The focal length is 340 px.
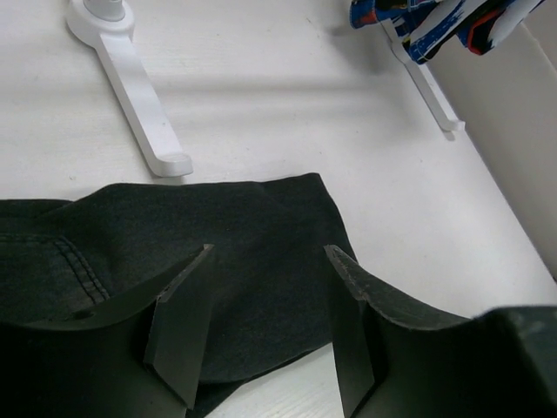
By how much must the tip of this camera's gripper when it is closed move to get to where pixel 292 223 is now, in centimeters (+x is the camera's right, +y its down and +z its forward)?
(1.8, -0.7, 18.5)

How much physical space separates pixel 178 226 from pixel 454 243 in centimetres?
39.7

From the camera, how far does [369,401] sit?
0.077m

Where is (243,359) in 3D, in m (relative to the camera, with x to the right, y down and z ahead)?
(-0.027, 0.104, 0.243)

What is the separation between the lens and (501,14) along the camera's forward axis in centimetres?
43.2

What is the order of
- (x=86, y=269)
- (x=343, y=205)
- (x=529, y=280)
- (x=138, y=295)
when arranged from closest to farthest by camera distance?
(x=138, y=295)
(x=86, y=269)
(x=343, y=205)
(x=529, y=280)

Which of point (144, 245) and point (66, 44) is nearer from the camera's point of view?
point (144, 245)

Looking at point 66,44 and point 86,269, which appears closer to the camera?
point 86,269

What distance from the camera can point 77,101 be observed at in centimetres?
30.7

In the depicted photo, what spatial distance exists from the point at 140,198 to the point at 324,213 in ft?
0.623

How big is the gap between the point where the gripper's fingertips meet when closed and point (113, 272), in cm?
12.9

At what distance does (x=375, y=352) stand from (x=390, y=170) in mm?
444

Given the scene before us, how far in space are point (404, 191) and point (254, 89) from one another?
246 mm

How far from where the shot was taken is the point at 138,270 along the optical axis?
0.228 meters

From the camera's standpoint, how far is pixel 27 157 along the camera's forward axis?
0.880 feet

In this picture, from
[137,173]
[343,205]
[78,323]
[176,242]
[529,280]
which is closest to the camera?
[78,323]

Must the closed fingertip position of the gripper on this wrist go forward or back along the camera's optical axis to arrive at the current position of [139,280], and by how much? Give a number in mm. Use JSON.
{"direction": "forward", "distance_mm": 76}

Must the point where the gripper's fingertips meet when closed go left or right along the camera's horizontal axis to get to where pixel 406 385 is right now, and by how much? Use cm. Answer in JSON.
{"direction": "right", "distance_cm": 2.7}

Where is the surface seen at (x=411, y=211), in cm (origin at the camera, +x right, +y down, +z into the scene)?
(17.9, -0.4, 46.6)

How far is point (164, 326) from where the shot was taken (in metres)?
0.086

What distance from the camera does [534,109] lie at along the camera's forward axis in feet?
1.928

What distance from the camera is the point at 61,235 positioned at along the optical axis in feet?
0.736

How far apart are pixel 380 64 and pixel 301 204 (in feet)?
1.223

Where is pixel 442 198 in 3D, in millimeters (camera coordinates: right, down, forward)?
(245, -23, 513)

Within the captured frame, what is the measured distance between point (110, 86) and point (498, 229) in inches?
23.17

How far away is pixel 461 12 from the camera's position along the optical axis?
17.41 inches

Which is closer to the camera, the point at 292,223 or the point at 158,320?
the point at 158,320
